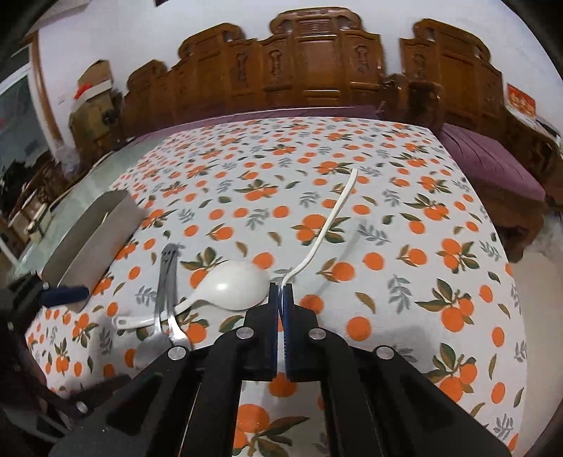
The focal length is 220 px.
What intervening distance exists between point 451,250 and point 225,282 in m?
0.236

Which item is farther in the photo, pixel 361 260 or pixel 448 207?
pixel 448 207

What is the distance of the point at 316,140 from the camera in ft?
1.336

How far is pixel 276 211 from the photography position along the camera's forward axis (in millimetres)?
266

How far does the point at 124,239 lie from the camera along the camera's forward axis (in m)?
0.269

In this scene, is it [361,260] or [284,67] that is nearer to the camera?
[361,260]

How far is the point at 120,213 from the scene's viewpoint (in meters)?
0.257

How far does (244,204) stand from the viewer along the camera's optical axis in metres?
0.285

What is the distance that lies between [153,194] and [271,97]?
3.385 ft

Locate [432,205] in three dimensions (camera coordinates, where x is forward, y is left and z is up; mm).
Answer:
(235, -203, 43)

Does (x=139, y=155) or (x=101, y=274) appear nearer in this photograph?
(x=101, y=274)

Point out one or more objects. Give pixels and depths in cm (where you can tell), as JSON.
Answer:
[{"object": "purple bench", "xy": [493, 165]}, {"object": "metal handles", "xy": [167, 281], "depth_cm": 21.0}, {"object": "white spoon", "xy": [232, 285], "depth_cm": 17.7}, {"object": "white fork", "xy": [327, 225]}]

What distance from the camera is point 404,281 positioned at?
17.4cm

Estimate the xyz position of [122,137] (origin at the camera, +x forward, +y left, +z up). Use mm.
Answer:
(1487, 1497, 943)

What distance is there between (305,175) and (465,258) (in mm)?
247

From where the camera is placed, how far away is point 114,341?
163mm

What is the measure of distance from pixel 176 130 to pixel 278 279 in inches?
55.20

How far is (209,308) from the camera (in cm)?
18.5
